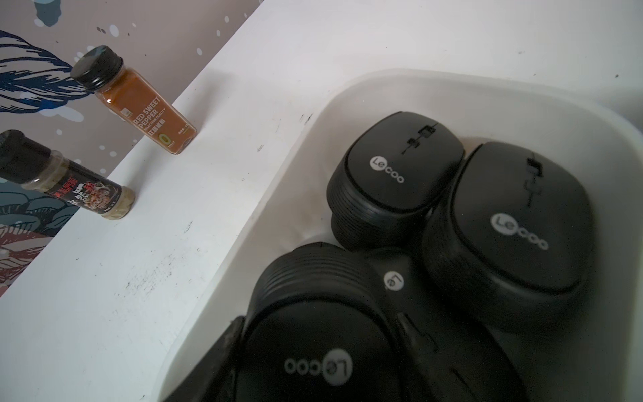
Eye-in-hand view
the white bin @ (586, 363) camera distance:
8.2 cm
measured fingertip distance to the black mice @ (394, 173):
7.9 cm
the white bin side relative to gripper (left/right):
right
